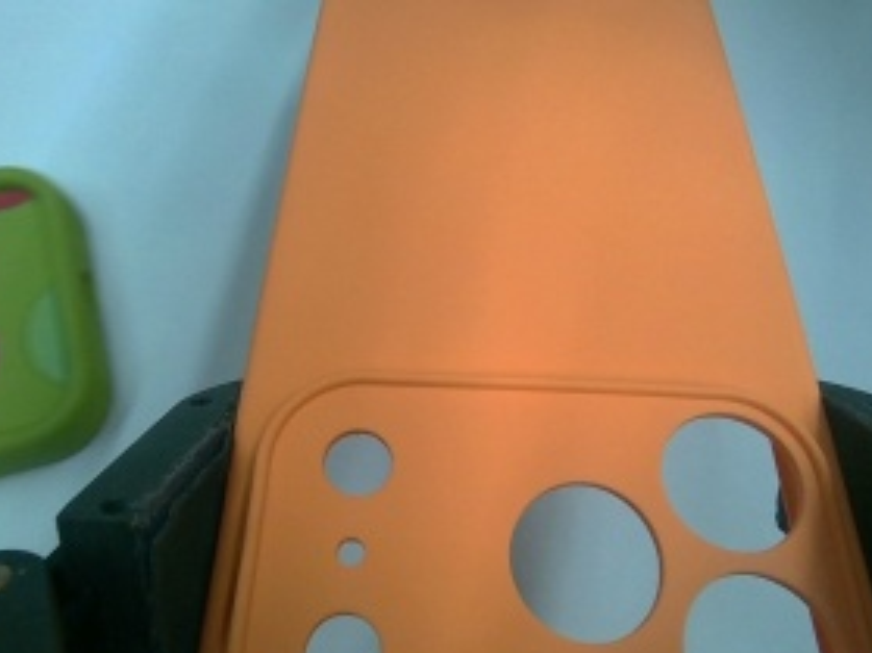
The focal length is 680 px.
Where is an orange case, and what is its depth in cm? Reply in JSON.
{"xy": [526, 298], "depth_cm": 8.5}
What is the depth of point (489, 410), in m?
0.078
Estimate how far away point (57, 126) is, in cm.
18.9
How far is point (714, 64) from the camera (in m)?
0.108
